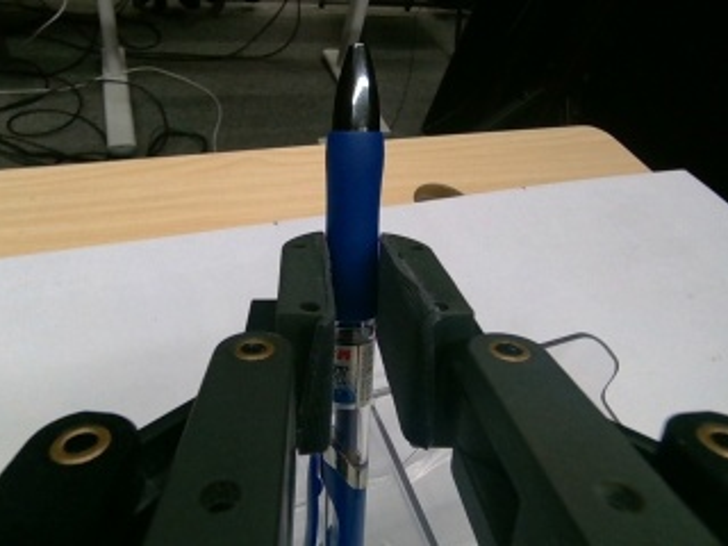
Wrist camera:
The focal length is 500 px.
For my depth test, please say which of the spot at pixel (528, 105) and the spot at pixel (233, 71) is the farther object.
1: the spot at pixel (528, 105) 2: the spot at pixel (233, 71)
2
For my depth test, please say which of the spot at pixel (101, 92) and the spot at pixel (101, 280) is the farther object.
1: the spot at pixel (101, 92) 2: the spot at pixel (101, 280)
1
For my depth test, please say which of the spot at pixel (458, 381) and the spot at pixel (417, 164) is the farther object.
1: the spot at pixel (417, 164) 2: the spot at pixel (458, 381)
1
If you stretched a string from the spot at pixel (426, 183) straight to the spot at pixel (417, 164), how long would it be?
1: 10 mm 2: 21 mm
2
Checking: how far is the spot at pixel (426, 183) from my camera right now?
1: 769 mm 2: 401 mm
2
